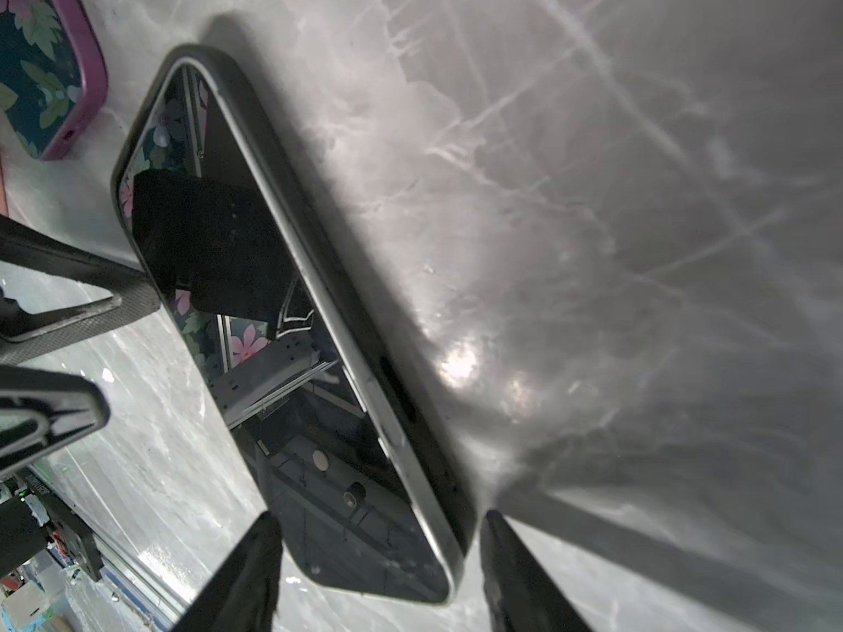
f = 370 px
Question: In the hand cam, gripper up or down to aim squarely at the phone seen at 331,436?
Answer: Up.

Question: How far laterally do the gripper fingers have to travel to be aligned with the phone seen at 331,436 (centimeters)? Roughly is fine.
Answer: Left 1 centimeter.

Question: Along the gripper's pointing direction, how far is the fingertip plane from the phone seen at 331,436 (centimeters)? Roughly is fine.
Answer: 2 centimeters.

